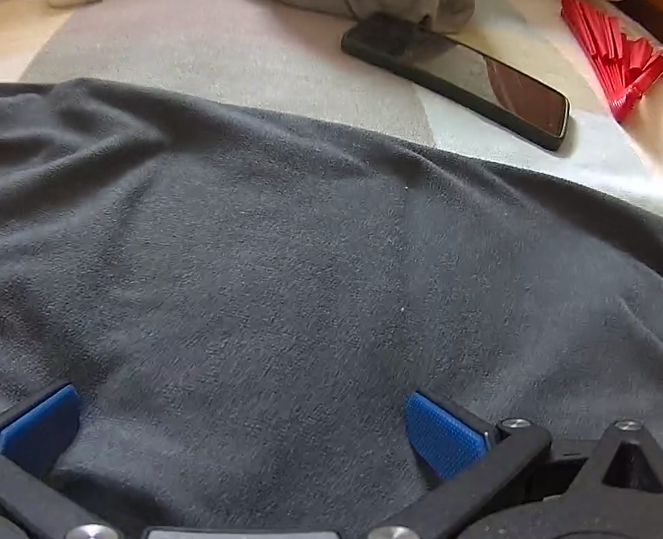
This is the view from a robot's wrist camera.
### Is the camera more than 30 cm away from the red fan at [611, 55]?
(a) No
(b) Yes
b

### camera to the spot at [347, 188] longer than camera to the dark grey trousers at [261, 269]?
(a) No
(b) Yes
b

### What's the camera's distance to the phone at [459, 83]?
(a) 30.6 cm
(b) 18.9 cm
a

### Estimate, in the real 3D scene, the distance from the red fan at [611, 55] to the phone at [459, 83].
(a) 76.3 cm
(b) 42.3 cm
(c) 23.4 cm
c

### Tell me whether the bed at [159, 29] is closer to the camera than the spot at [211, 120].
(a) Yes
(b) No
b

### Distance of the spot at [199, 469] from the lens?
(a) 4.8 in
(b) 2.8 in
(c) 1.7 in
a

